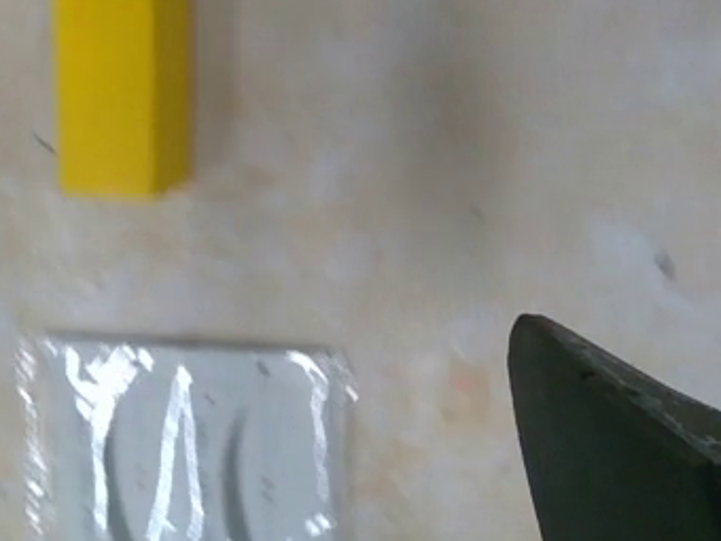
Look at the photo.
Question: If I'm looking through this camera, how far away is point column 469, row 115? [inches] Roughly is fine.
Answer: 9in from the camera.

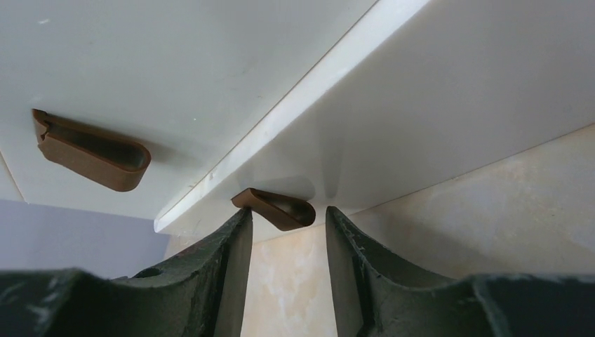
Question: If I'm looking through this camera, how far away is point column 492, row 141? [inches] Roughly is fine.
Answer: 4in from the camera.

